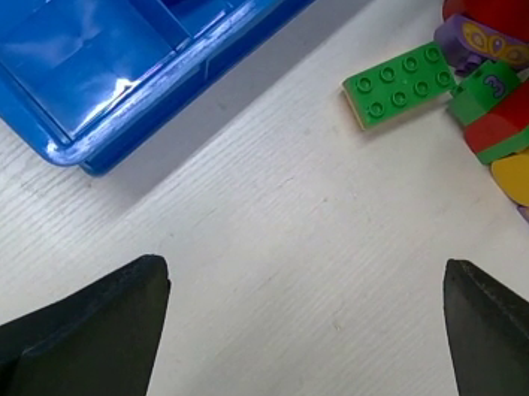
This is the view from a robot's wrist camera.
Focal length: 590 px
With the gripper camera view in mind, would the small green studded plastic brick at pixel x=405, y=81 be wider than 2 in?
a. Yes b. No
b.
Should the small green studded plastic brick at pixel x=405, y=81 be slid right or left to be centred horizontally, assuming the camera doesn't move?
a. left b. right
a.
